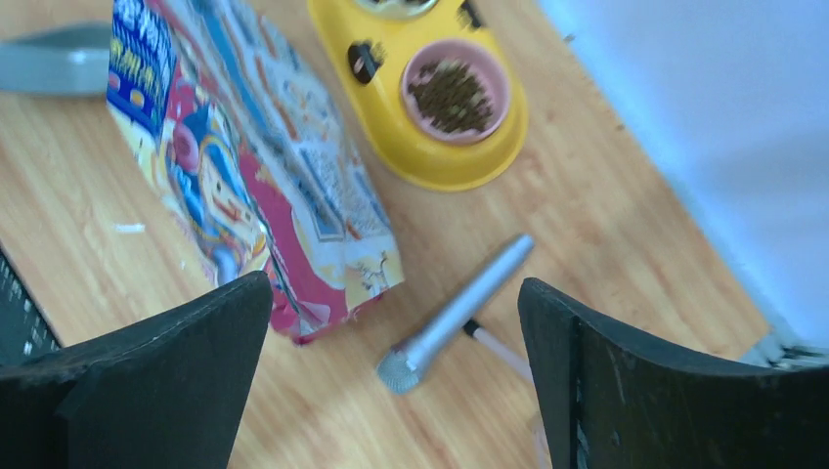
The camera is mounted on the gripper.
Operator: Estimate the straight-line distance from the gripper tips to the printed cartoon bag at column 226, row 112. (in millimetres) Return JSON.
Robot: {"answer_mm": 153}
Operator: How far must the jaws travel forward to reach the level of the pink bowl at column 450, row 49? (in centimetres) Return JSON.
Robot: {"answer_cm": 40.6}
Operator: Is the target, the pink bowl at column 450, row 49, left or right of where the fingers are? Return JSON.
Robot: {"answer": "right"}
